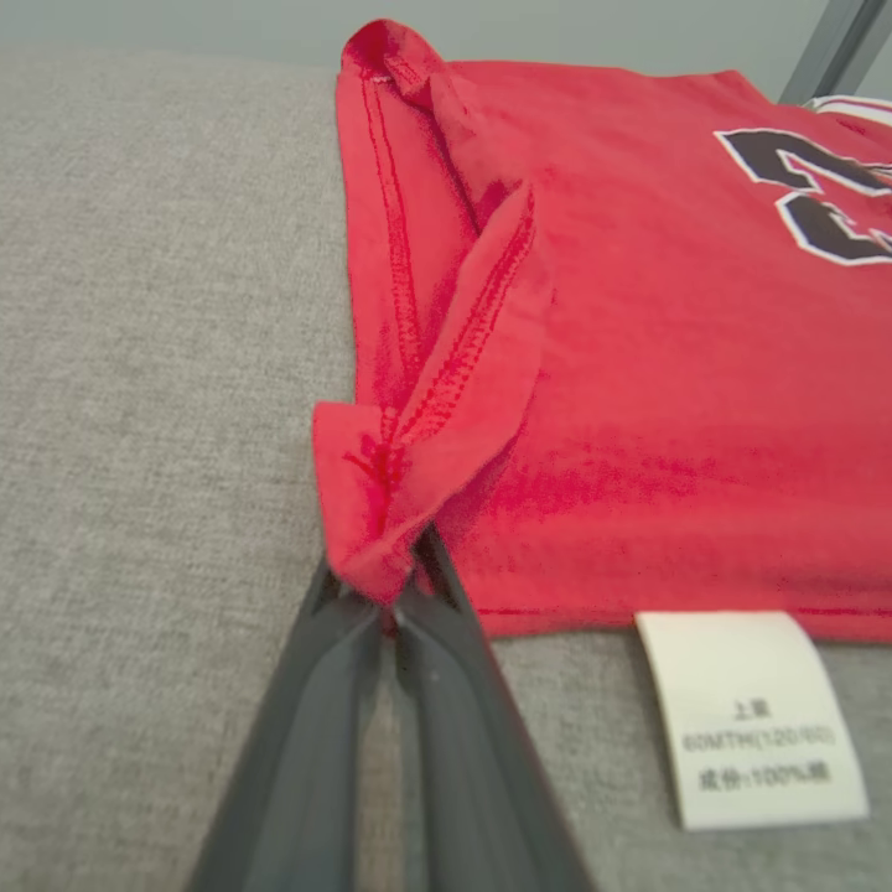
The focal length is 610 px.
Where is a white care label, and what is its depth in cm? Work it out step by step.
Location: (753, 720)
Endpoints: (730, 610), (777, 826)
Size in pixels = √((777 - 730)² + (826 - 610)²) = 221 px
Actual size ≈ 3.3 cm
Depth = focal length · actual size / size in pixels = 610 · 3.3 / 221 = 9.1 cm
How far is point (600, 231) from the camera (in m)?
0.178
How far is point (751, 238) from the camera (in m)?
0.181
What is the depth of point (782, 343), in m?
0.147
